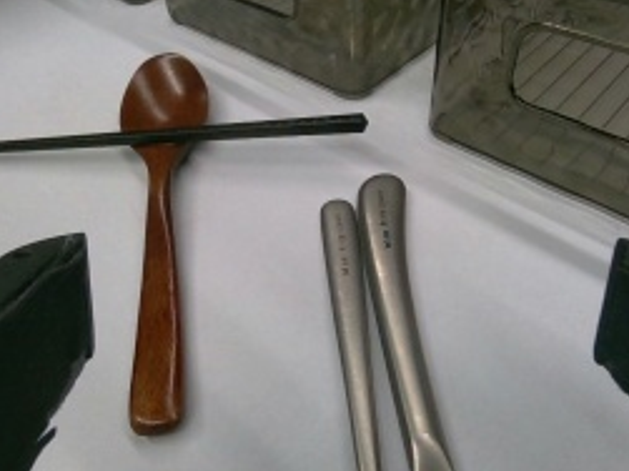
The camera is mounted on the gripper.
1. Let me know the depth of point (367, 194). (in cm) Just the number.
20.8
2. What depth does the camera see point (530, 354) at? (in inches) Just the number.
6.5
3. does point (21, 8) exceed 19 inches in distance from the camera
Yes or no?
no
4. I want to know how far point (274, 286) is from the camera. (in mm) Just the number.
187
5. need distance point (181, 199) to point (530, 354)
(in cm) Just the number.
13.9
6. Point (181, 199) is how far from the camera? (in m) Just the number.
0.219
